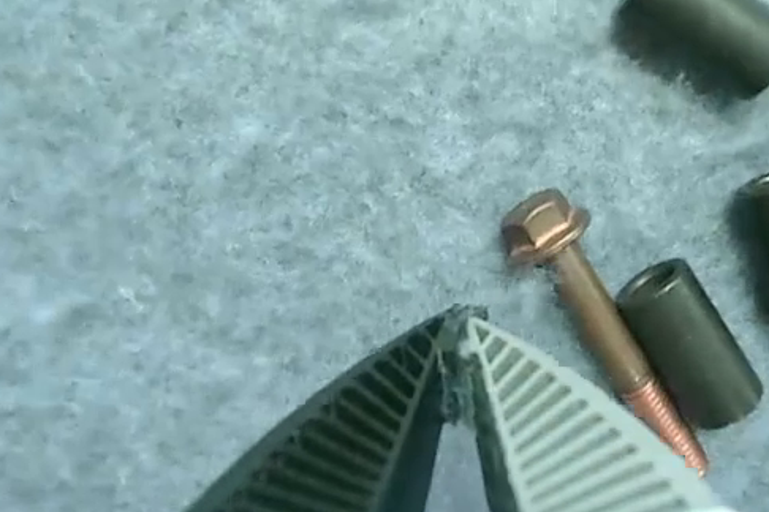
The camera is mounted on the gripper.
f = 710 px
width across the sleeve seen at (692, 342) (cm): 1.8
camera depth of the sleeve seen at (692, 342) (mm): 150
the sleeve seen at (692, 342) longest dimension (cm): 3.7
